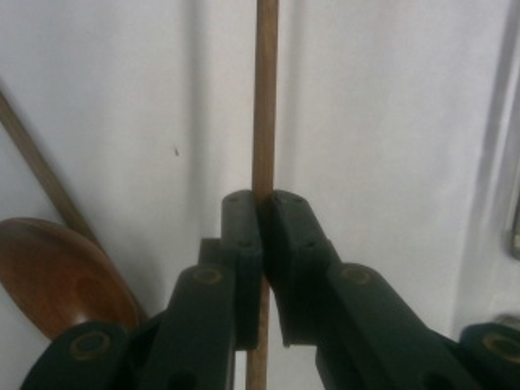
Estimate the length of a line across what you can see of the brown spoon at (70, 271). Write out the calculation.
True size ≈ 3.2 cm
Edge pixels: (20, 307), (100, 251)
Size in the image = sqrt((100 - 20)^2 + (307 - 251)^2) = 98 px
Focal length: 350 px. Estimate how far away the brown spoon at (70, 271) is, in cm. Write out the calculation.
Depth = focal length * true size / size in the image = 350 * 3.2 / 98 = 11.4 cm
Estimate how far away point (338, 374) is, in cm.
6.2
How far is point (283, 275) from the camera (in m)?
0.075
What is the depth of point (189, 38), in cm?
13.2
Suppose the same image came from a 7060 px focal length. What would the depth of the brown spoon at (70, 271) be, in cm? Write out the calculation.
Depth = focal length * true size / size in the image = 7060 * 3.2 / 98 = 230.5 cm
